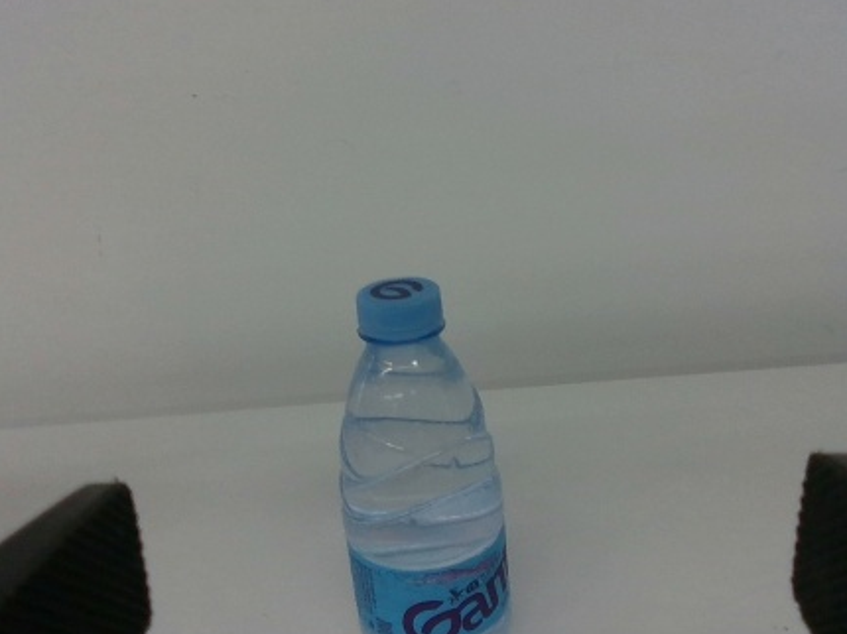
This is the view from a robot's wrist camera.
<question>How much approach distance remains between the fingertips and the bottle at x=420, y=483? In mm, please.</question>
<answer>Something like 180mm.</answer>
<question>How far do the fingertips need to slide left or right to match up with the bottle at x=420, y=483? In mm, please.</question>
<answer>It's 12mm left.</answer>
